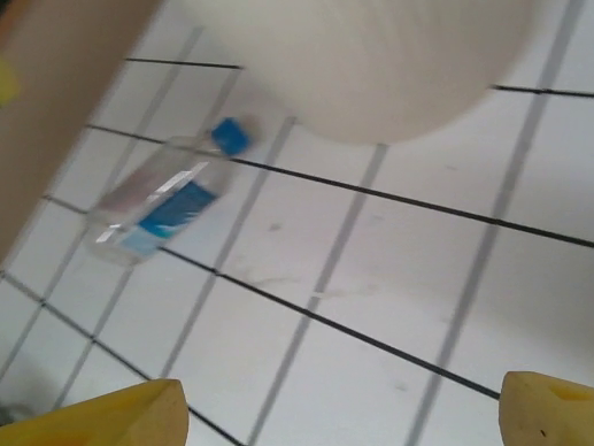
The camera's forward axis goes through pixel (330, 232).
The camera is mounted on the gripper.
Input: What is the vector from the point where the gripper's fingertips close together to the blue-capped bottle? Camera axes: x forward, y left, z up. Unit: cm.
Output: 28.1, 13.9, 6.2
